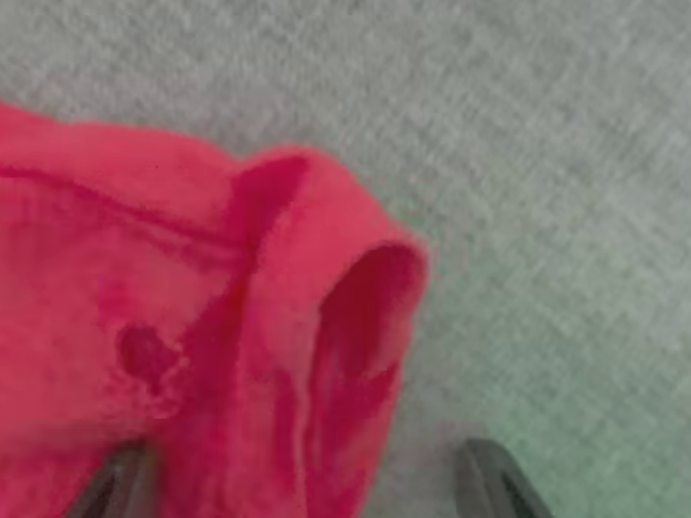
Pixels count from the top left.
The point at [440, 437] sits 0.10 m from the camera.
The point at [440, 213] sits 0.10 m from the camera.
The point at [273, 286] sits 0.09 m from the camera.
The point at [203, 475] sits 0.09 m from the camera.
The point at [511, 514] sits 0.08 m from the camera.
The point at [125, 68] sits 0.10 m from the camera.
